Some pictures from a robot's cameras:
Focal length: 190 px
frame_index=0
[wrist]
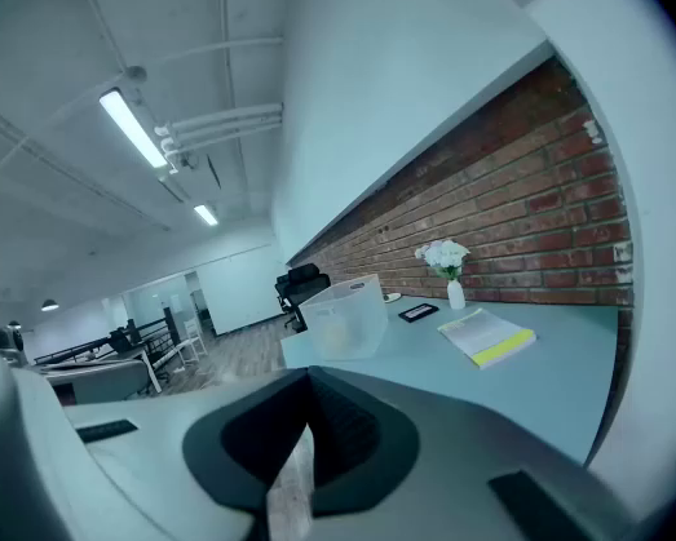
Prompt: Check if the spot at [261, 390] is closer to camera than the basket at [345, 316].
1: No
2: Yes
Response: 2

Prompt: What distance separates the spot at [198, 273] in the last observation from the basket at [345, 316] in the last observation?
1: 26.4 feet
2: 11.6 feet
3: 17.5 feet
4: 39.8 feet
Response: 3

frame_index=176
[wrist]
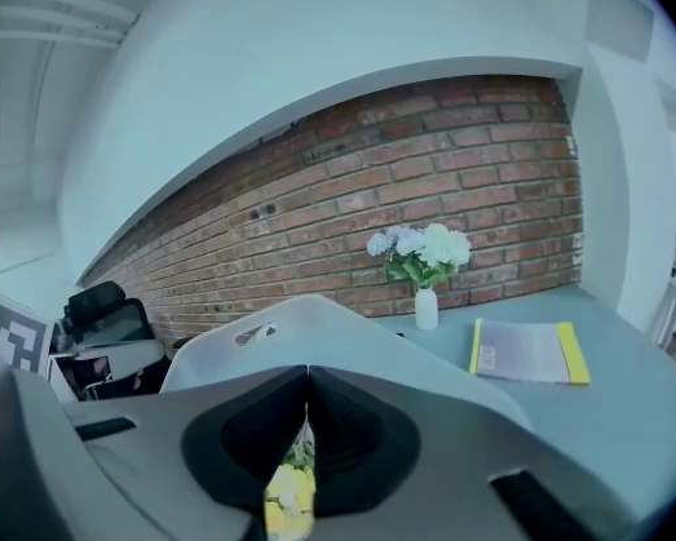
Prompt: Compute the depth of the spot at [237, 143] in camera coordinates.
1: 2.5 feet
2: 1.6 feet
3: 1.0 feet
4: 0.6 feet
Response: 2

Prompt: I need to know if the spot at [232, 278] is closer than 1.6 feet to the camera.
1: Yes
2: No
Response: 2

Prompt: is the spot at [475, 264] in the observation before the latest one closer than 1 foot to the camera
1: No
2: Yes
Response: 1

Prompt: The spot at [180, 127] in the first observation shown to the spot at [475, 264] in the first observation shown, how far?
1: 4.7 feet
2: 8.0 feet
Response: 2

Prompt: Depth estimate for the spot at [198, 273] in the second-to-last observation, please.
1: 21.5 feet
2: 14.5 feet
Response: 2

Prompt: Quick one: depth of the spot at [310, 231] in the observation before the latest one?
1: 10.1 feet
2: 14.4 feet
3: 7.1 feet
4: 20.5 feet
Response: 3

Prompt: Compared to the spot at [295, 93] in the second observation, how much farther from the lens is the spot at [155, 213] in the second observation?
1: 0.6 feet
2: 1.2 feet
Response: 2

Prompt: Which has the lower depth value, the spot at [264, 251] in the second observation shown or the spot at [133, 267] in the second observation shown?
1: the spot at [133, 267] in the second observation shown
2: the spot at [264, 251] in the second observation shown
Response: 2

